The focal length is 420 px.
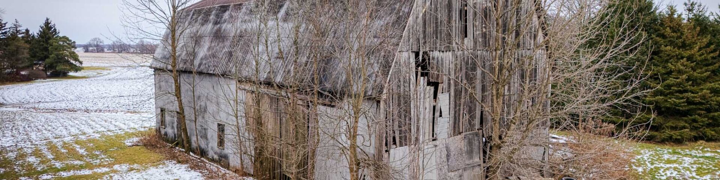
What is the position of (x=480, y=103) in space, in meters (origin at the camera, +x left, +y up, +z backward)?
(-2.72, -0.31, -9.39)

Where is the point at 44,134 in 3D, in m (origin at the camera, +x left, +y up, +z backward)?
(15.48, -2.18, -20.48)

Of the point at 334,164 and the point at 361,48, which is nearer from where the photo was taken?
the point at 361,48

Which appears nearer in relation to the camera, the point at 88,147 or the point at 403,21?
the point at 403,21

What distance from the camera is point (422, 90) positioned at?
375 inches

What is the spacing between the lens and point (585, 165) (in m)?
11.1

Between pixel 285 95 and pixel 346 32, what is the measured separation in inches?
142

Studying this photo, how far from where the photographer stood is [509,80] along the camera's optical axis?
9586 mm

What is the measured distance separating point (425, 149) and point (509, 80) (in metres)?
2.88

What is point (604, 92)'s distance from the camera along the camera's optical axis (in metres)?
20.5

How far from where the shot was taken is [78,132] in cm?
2100

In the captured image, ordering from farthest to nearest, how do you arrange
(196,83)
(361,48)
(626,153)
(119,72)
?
(119,72), (196,83), (626,153), (361,48)

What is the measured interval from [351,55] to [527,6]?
16.3 feet

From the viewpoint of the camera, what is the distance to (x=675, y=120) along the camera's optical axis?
753 inches

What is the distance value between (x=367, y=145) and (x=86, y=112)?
1077 inches

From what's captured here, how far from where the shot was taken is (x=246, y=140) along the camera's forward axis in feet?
41.4

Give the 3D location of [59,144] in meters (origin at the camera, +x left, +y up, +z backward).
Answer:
(13.12, -2.39, -18.23)

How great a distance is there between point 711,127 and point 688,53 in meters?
3.57

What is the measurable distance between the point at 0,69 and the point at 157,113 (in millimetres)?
35702

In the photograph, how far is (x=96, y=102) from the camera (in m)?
33.1

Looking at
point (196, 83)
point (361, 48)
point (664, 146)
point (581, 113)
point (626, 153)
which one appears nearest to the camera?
point (361, 48)

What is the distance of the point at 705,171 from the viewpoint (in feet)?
46.7

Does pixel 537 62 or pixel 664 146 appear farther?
pixel 664 146
